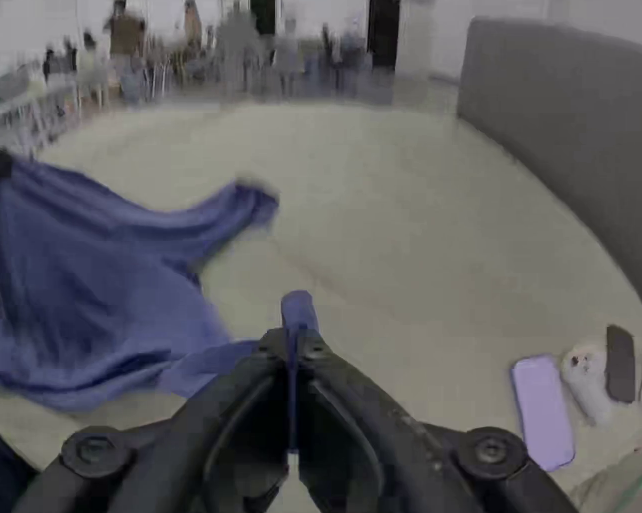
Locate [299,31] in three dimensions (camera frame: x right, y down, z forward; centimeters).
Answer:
(-41.7, -505.5, 500.3)

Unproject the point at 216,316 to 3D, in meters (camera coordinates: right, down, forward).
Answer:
(-0.139, 0.085, 0.366)

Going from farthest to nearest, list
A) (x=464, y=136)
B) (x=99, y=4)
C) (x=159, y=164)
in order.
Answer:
(x=99, y=4)
(x=464, y=136)
(x=159, y=164)

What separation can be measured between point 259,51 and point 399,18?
14.521 feet

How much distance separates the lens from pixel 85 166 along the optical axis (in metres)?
0.682

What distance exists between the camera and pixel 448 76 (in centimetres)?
565.7

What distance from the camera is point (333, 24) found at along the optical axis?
16.071 ft

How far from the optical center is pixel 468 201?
0.611m

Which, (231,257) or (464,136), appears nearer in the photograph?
(231,257)

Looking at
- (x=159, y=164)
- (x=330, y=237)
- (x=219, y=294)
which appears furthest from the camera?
(x=159, y=164)

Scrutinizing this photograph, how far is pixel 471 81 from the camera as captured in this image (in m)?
1.015

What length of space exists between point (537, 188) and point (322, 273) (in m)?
0.742

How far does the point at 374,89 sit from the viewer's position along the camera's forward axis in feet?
13.435

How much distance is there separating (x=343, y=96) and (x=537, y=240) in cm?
378.7

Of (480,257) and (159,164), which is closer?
(480,257)

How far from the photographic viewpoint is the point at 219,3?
4371 millimetres

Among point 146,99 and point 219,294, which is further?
point 146,99

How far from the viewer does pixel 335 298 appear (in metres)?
0.406

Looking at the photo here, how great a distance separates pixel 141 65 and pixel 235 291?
553.3 cm

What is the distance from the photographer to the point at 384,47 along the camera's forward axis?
17.357 ft

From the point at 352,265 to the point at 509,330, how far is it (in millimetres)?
270

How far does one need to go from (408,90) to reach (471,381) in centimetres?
522.2

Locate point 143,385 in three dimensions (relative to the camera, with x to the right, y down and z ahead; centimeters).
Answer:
(-20.1, 16.1, 27.2)
